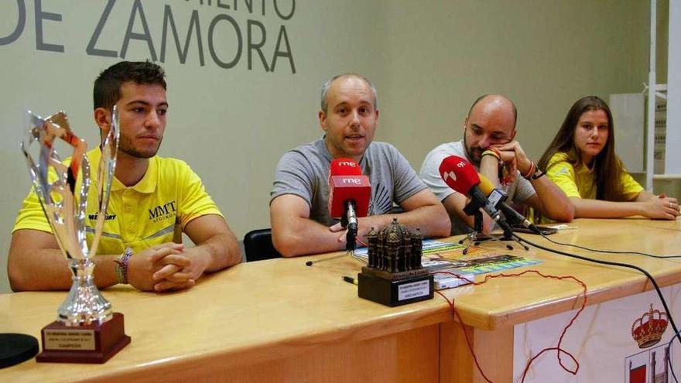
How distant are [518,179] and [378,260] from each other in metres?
1.51

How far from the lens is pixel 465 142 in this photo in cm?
239

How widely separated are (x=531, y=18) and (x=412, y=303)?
12.4ft

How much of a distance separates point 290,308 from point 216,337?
20cm

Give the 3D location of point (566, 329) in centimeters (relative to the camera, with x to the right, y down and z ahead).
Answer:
(54, 33, 127)

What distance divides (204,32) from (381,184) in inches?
48.8

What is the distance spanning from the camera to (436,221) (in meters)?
1.97

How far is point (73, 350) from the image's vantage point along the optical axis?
83cm

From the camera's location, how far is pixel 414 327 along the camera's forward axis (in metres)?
1.06

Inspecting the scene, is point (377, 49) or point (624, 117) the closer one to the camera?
point (377, 49)

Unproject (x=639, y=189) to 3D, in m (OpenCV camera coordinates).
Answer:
(1.56, -0.01, 2.77)

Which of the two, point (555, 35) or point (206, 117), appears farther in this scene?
point (555, 35)

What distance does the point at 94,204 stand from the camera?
1.55 m

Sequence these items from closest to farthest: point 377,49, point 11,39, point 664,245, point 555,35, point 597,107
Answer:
point 664,245 → point 11,39 → point 597,107 → point 377,49 → point 555,35

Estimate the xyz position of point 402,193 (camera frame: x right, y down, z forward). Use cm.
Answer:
(25, 1, 216)

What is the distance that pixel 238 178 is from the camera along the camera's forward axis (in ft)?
9.36

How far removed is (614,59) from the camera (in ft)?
15.6

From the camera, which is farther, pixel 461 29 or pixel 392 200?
pixel 461 29

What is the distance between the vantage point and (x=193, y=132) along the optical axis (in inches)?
105

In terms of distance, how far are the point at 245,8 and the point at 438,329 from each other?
2.15 meters

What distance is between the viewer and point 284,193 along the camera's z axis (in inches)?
72.3

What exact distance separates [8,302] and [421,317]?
899mm

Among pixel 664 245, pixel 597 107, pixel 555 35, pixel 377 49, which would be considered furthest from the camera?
pixel 555 35
